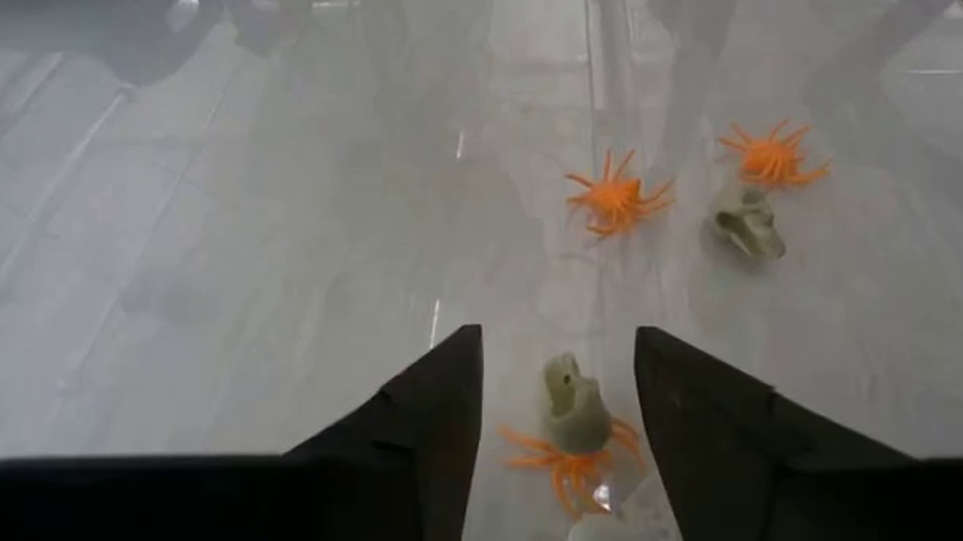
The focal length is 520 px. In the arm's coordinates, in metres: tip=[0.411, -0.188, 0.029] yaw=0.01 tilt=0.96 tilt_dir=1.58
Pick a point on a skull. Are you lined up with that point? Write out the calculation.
Skull: pixel (741, 211)
Where the gripper would land if lowered vertically: (556, 384)
Offset right in the picture ≈ 0.054 m
Offset up in the picture ≈ 0.047 m
Picture right, in the arm's axes = (cos(yaw), sin(yaw)) = (cos(0.01), sin(0.01)) = (1.000, 0.010)
Picture up, in the arm's axes = (-sin(yaw), cos(yaw)) = (-0.010, 1.000)
Move = offset right × picture right + offset up × picture up = 0.054 × (1.000, 0.010) + 0.047 × (-0.010, 1.000) = (0.054, 0.048) m
Goal = tip + move = (0.411, -0.188) + (0.054, 0.048) = (0.465, -0.140) m
Length of the move = √(0.054² + 0.048²) = 0.072 m
Lined up (within 0.02 m)? 0.072 ≥ 0.02, so no
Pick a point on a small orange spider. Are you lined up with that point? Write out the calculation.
Small orange spider: pixel (575, 468)
Where the gripper would land if lowered vertically: (556, 384)
Offset right in the picture ≈ 0.004 m
Offset up in the picture ≈ -0.018 m
Picture right, in the arm's axes = (cos(yaw), sin(yaw)) = (cos(0.01), sin(0.01)) = (1.000, 0.010)
Picture up, in the arm's axes = (-sin(yaw), cos(yaw)) = (-0.010, 1.000)
Move = offset right × picture right + offset up × picture up = 0.004 × (1.000, 0.010) + (-0.018) × (-0.010, 1.000) = (0.004, -0.018) m
Goal = tip + move = (0.411, -0.188) + (0.004, -0.018) = (0.415, -0.206) m
Length of the move = √(0.004² + (-0.018)²) = 0.018 m
Lined up (within 0.02 m)? 0.018 < 0.02, so yes
